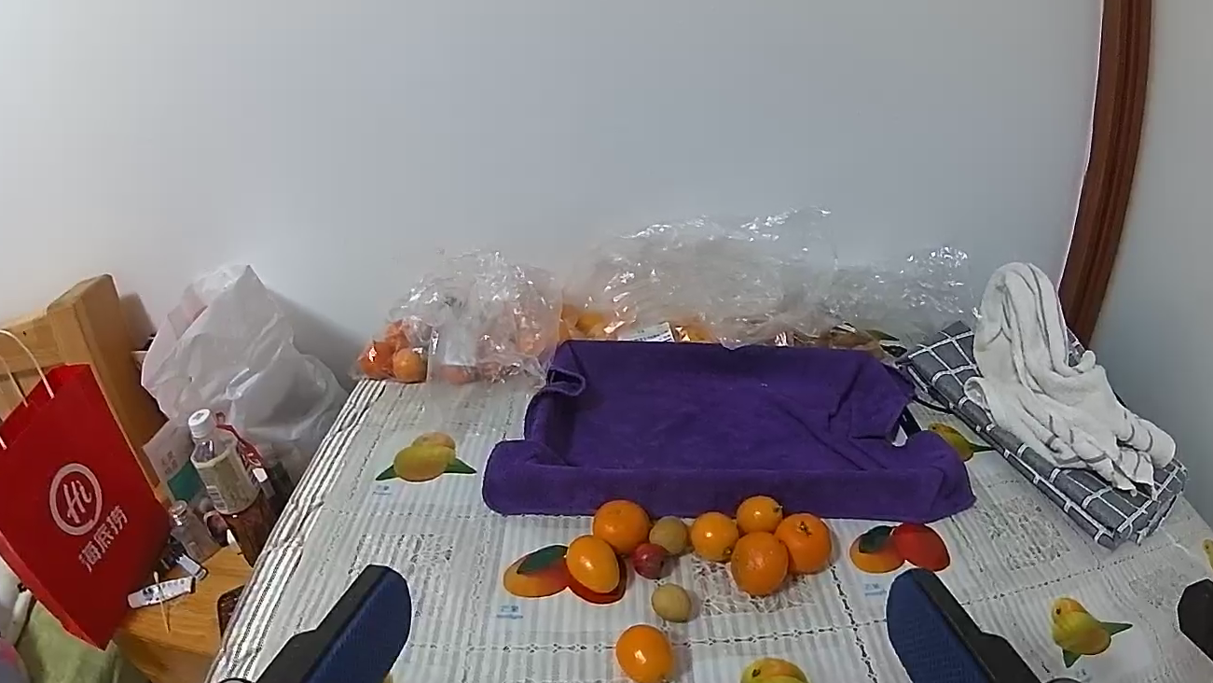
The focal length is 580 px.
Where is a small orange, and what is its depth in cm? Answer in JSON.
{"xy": [760, 558], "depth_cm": 35.1}
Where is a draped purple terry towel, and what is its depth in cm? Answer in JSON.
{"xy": [661, 427], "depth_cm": 51.2}
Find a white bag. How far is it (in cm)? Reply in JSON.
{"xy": [221, 352], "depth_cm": 49.3}
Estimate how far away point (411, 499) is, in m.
0.429
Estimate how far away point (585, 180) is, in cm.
60.6
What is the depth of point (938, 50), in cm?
52.4
